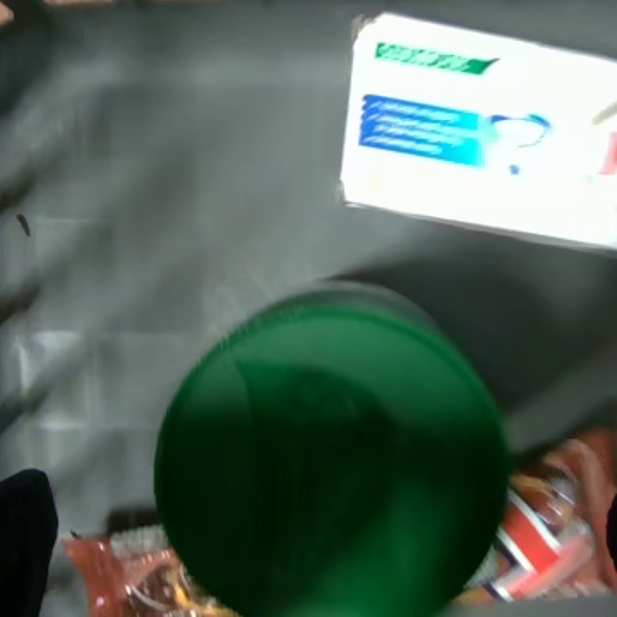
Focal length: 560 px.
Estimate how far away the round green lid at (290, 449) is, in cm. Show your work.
Physical span ≈ 6.3 cm
Endpoints: (156, 449), (508, 449)
Span in pixels = 508 − 156 = 352 px
Distance = focal length × physical span / span in pixels = 560 × 6.3 / 352 = 10.0 cm
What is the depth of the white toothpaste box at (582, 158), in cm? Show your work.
Physical span ≈ 5.3 cm
Endpoints: (568, 245), (599, 58)
Span in pixels = √((599 − 568)² + (245 − 58)²) = 190 px
Distance = focal length × physical span / span in pixels = 560 × 5.3 / 190 = 15.6 cm
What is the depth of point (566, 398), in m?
0.179
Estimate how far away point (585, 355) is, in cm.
17.8
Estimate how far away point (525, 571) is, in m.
0.160
